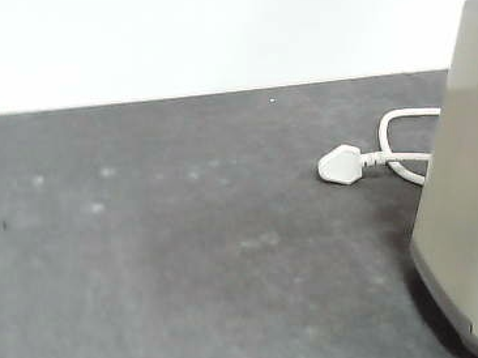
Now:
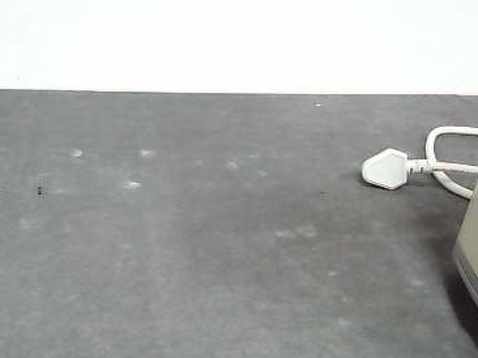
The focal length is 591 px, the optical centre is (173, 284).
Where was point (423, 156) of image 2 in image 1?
[377, 144]
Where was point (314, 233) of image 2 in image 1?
[277, 239]
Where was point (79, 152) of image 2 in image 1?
[40, 179]
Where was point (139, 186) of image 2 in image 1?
[103, 209]
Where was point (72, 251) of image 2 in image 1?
[42, 286]
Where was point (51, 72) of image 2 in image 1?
[5, 96]
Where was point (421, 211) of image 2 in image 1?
[378, 203]
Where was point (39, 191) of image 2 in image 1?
[4, 226]
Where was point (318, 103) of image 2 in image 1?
[272, 100]
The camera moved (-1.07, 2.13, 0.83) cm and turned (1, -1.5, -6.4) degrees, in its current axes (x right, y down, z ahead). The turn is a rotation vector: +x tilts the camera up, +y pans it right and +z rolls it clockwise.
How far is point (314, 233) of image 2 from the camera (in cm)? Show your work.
Match in image 1: (277, 239)
Lens distortion: small
Corrected for the turn = (277, 239) rotated by (-1, 1.5, 6.4) degrees = (297, 262)
Parallax in y = 262 − 233 = 29 px
Pixels from centre = 262 − 284 = -22 px
Depth = (focal length × move down − pixels from centre × move ahead) ÷ parallax = (591 × 2.13 − (-22) × 0.83) ÷ 29 = (1258.83 − (-18.26)) ÷ 29 = 1277.09 ÷ 29 = 44.0 cm
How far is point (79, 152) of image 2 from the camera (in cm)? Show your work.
Match in image 1: (40, 179)
Lens distortion: small
Corrected for the turn = (40, 179) rotated by (-1, 1.5, 6.4) degrees = (68, 177)
Parallax in y = 177 − 152 = 25 px
Pixels from centre = 177 − 284 = -107 px
Depth = (focal length × move down − pixels from centre × move ahead) ÷ parallax = (591 × 2.13 − (-107) × 0.83) ÷ 25 = (1258.83 − (-88.81)) ÷ 25 = 1347.64 ÷ 25 = 53.9 cm
